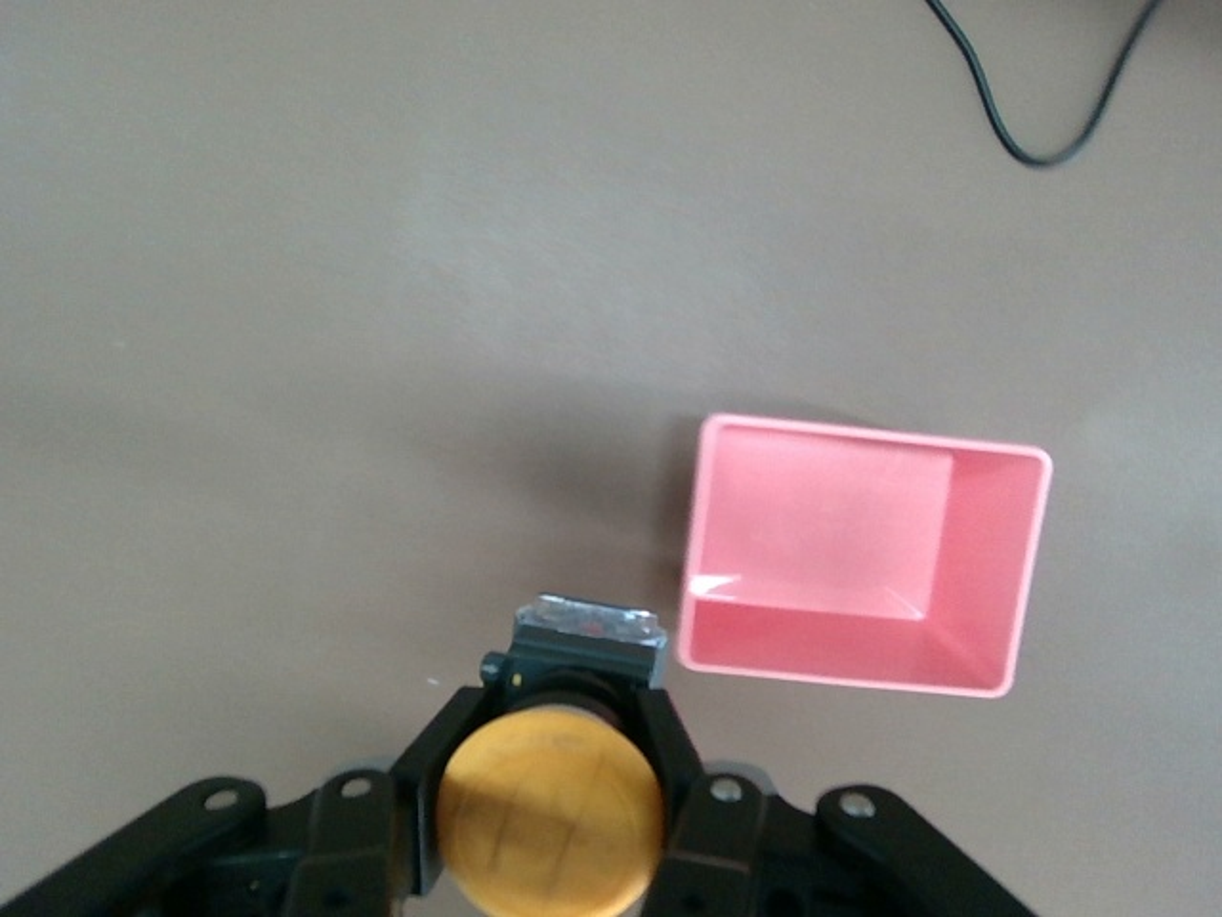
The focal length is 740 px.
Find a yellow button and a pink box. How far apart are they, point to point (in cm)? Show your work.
Yellow button: pixel (548, 803), depth ≈ 11.3 cm
Pink box: pixel (863, 558), depth ≈ 37.7 cm
Difference in the image plane ≈ 13.7 cm
Depth difference = 37.7 − 11.3 = 26.4 cm
Straight-line distance = √(difference in the image plane² + depth difference²) = √(13.7² + 26.4²) = 29.7 cm
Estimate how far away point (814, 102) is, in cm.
34.9
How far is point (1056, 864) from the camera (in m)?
0.402
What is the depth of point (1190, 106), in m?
0.350
